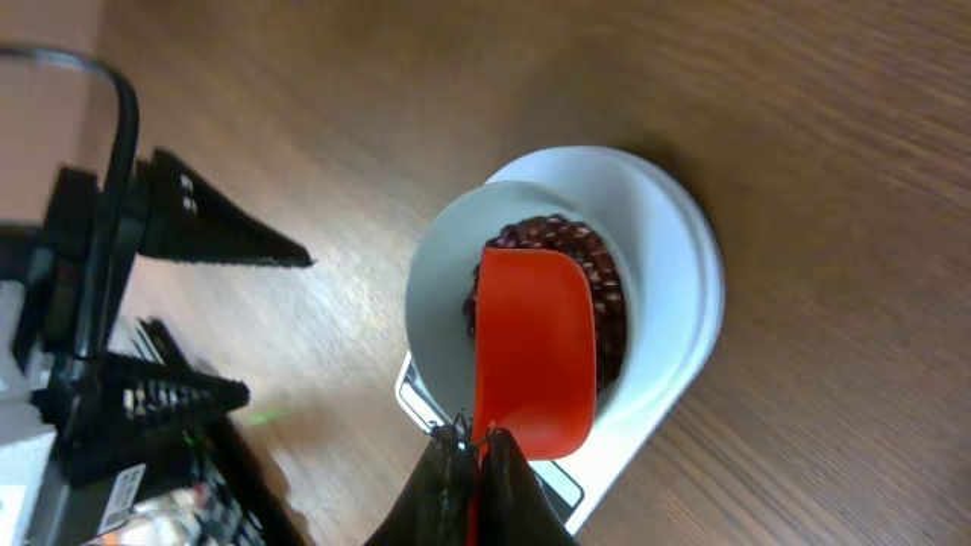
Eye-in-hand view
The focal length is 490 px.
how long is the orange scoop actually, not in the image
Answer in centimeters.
5.1
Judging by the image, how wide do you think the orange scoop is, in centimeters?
2.8
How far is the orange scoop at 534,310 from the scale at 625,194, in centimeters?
13.4
